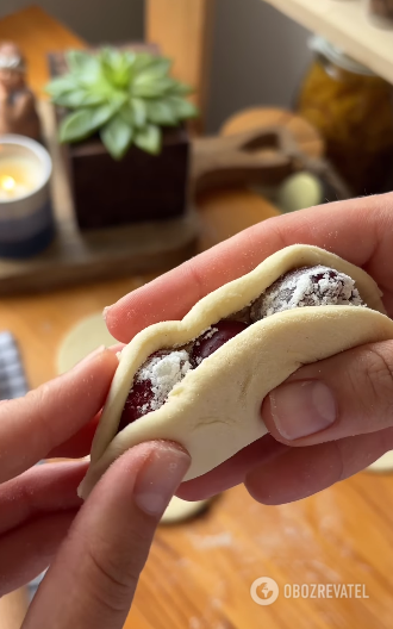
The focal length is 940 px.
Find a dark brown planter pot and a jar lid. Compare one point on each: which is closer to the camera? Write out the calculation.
Dark brown planter pot: at (125, 175), depth ≈ 74.0 cm
Jar lid: at (337, 56), depth ≈ 84.2 cm
Depths: 74.0 < 84.2
Answer: dark brown planter pot
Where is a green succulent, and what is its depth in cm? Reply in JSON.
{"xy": [119, 99], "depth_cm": 73.6}
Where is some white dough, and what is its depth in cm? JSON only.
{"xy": [82, 341], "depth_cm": 72.6}
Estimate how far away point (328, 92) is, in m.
0.896
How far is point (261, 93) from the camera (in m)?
1.154
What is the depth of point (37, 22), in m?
0.947
